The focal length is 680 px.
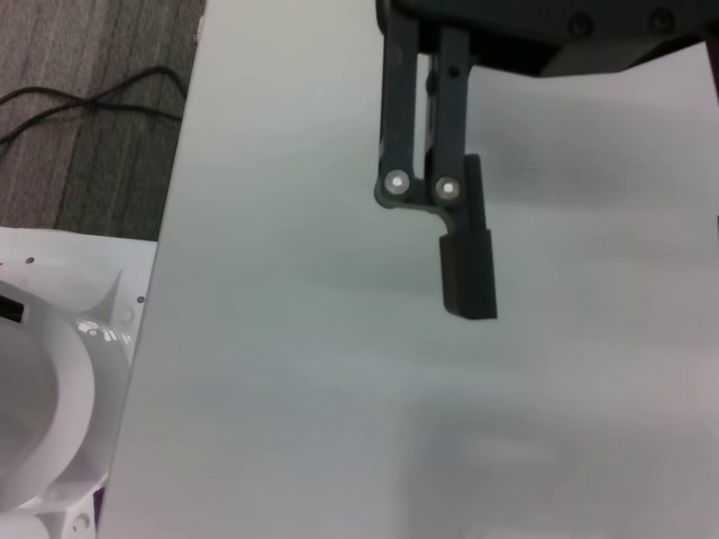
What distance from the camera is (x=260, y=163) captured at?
237 millimetres

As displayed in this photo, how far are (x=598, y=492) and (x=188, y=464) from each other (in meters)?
0.12

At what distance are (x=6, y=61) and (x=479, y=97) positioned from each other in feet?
3.85

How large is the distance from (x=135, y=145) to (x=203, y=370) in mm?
967

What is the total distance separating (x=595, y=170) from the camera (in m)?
0.23

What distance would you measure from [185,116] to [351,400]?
0.387 feet

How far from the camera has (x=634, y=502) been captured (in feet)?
0.65

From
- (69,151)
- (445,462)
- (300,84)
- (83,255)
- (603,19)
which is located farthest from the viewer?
(69,151)

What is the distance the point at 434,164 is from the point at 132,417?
0.14 metres

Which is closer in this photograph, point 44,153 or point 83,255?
point 83,255

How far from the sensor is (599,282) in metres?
0.22

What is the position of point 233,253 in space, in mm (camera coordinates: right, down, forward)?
(-45, -6, 229)

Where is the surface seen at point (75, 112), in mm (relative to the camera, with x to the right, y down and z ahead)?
(-477, -259, 1125)

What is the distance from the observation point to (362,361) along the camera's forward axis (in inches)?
8.50

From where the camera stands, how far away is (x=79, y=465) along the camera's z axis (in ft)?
2.18

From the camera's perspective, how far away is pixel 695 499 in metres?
0.20

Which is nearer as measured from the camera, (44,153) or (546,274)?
(546,274)

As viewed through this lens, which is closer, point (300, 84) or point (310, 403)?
point (310, 403)

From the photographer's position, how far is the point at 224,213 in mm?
233

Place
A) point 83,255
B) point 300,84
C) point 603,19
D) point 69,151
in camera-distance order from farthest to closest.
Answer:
point 69,151 > point 83,255 > point 300,84 > point 603,19

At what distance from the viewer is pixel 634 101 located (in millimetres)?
234

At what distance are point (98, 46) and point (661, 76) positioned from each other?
3.666 feet

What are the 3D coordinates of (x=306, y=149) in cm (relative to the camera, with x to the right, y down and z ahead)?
(-2.1, -4.2, 23.8)
